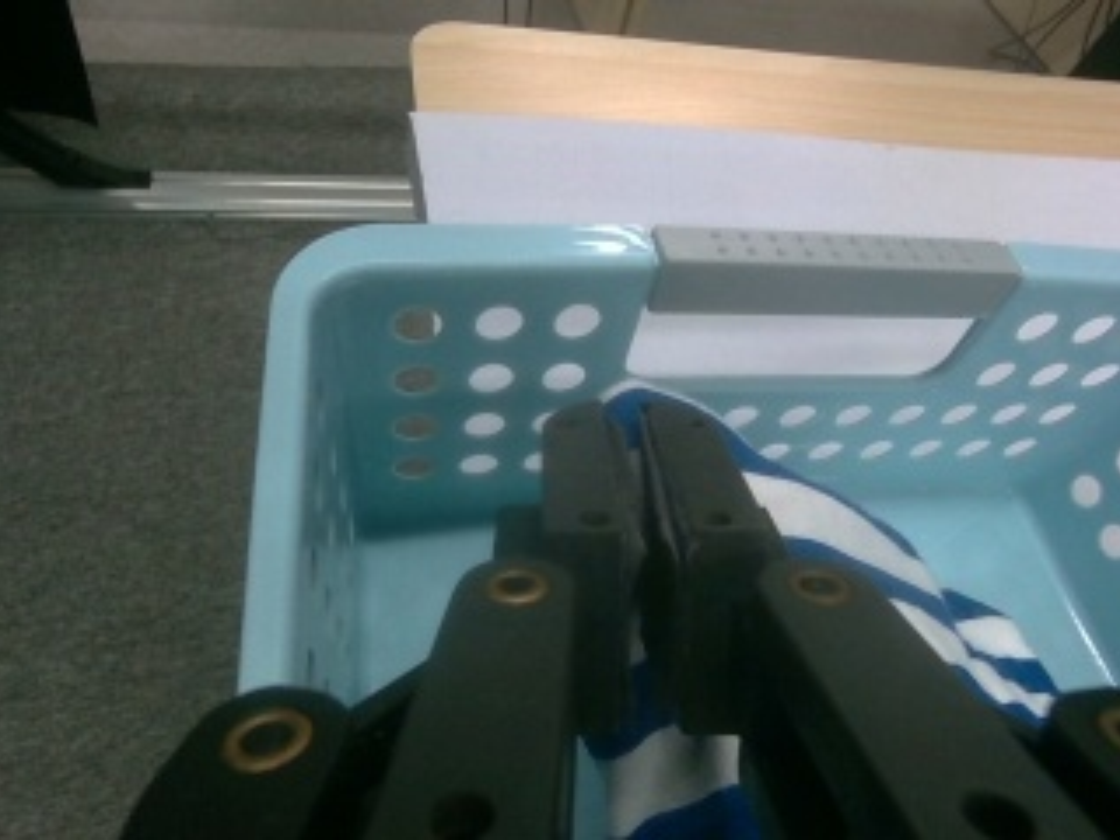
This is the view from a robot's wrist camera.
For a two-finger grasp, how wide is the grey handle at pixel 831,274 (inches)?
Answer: 0.6 in.
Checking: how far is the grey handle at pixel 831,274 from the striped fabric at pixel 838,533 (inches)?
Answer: 2.4 in.
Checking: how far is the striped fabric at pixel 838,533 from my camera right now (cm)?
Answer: 11.1 cm.
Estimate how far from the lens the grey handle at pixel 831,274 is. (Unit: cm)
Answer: 14.8 cm.
